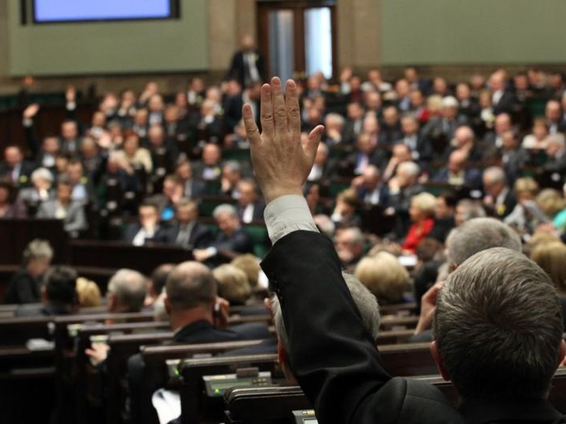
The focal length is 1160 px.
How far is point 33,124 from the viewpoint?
18614mm

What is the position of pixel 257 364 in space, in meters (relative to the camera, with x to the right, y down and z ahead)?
(-0.09, 0.50, 3.84)

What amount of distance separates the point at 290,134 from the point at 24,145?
1665cm

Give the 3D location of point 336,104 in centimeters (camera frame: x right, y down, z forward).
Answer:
(84, -169, 1809)

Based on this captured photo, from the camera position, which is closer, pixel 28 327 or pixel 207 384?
pixel 207 384

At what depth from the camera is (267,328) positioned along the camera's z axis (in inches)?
208

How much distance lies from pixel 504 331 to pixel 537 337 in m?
0.05

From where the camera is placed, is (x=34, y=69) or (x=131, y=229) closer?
(x=131, y=229)

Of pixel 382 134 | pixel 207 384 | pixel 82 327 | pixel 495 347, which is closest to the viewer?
pixel 495 347

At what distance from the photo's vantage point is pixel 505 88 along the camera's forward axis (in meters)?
16.9

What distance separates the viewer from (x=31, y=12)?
1998cm

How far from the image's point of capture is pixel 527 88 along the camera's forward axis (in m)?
17.3

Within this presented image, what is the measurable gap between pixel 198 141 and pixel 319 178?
3290mm

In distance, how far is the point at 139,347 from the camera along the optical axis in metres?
5.13

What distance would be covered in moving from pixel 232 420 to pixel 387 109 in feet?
44.4

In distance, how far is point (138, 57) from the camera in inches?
821

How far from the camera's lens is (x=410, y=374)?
3.58 metres

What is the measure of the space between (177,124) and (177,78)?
3621 millimetres

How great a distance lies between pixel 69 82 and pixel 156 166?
5.62m

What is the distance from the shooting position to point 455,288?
1797 mm

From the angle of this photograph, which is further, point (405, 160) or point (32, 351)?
point (405, 160)

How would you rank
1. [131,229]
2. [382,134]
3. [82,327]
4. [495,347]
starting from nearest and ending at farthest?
[495,347] < [82,327] < [131,229] < [382,134]

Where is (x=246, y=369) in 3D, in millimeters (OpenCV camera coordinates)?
(-109, 474, 3479)
